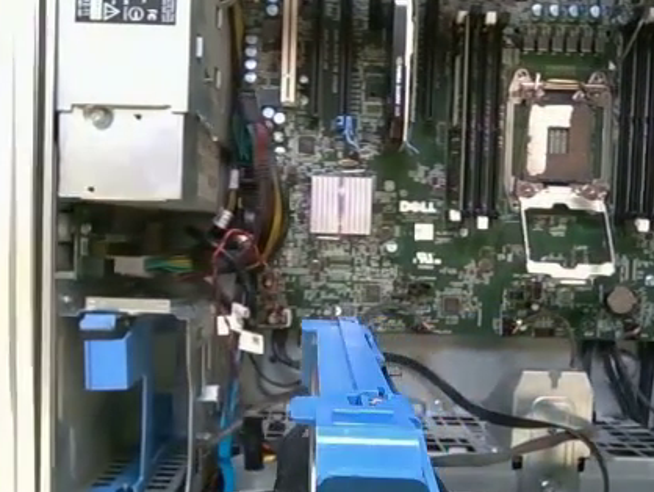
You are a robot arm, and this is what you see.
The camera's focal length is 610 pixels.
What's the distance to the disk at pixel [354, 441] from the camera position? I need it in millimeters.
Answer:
104 millimeters.
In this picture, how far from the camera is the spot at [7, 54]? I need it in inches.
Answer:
18.4 inches.
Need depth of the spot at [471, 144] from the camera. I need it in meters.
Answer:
0.451 meters.
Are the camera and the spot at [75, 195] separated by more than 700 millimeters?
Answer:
No.
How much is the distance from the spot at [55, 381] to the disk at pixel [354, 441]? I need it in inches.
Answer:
10.3 inches.
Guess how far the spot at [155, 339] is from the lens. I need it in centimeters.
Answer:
35.9 centimeters.
